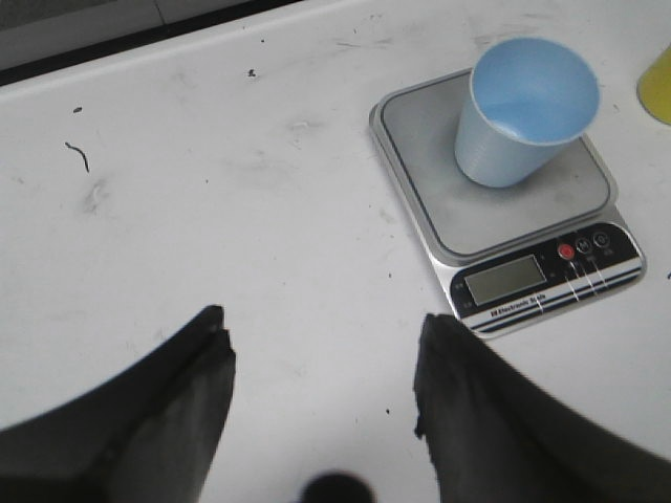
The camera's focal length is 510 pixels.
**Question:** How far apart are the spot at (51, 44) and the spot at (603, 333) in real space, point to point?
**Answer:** 48.7 centimeters.

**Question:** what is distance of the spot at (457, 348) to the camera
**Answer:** 10.1 centimeters.

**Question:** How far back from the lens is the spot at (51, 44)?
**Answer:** 43.0 centimeters.

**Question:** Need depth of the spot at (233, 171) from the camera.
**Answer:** 41.2 centimeters.

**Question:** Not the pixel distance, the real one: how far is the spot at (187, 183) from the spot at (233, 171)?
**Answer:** 3.7 centimeters.

